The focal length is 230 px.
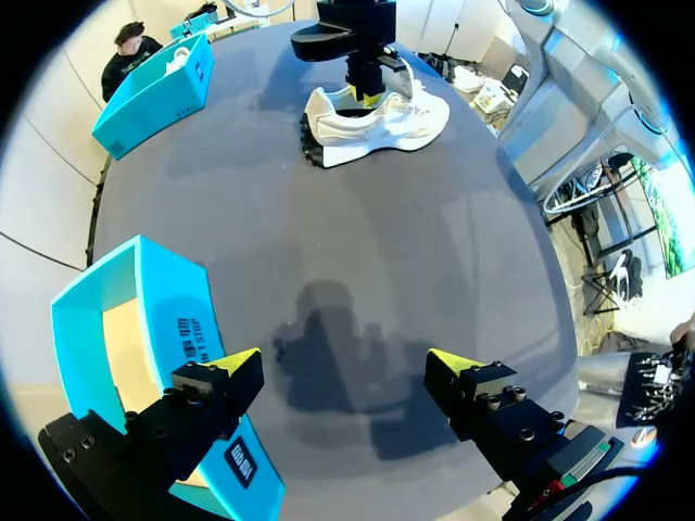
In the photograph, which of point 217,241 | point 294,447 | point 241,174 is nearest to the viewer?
point 294,447

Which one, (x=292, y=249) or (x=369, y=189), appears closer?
(x=292, y=249)

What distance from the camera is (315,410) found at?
0.844ft

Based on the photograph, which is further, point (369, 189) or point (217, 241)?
point (369, 189)

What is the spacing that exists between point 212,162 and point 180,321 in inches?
11.49

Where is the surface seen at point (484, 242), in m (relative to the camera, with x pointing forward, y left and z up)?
(0.329, -0.231, 0.039)

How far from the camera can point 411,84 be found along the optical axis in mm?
244

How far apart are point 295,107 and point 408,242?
1.136 ft

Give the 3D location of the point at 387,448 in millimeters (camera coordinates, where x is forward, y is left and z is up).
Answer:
(247, -59, -261)

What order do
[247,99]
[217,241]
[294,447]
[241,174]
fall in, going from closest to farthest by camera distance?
[294,447] → [217,241] → [241,174] → [247,99]

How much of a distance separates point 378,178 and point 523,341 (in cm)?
37.6

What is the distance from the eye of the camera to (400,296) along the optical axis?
0.300 metres

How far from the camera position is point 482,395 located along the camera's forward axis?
2.44 inches

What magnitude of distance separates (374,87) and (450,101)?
1.093ft

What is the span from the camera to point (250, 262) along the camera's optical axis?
298mm

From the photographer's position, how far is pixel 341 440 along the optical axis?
0.248 m

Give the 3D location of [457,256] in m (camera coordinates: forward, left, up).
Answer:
(0.320, -0.170, 0.014)

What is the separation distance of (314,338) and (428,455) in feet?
0.858

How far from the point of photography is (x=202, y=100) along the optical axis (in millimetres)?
359

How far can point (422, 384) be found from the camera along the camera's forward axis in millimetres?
273

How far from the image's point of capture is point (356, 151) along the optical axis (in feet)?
1.077

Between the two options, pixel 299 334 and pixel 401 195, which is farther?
pixel 401 195

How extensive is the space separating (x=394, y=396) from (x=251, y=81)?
2.346 feet
